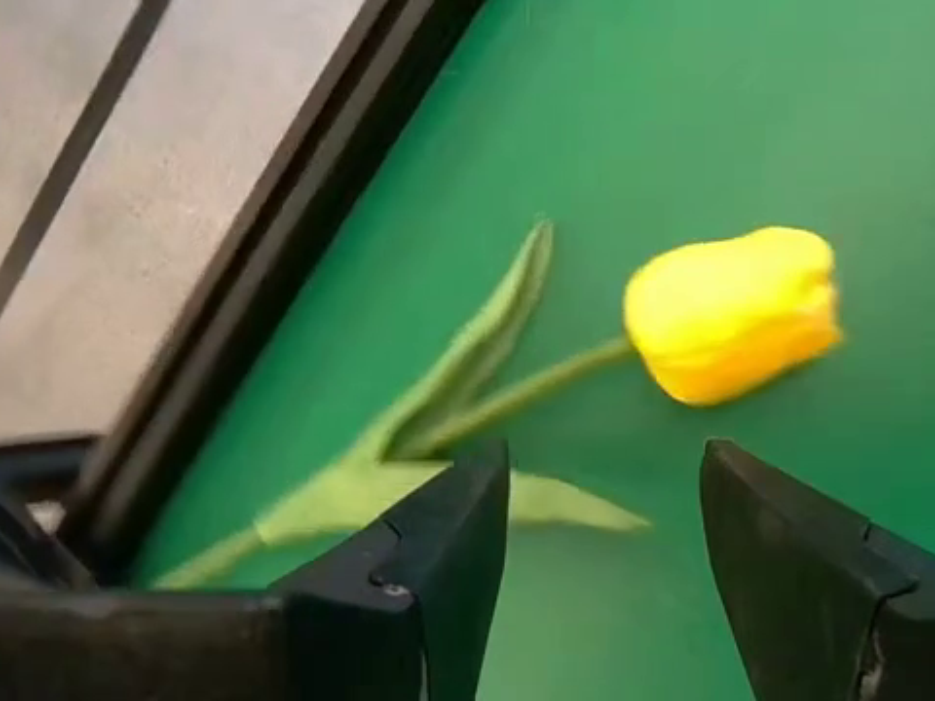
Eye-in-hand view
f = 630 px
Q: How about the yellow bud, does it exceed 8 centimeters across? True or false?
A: false
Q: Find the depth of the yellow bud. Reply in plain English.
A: The estimated depth of the yellow bud from the camera is 14.0 centimeters.
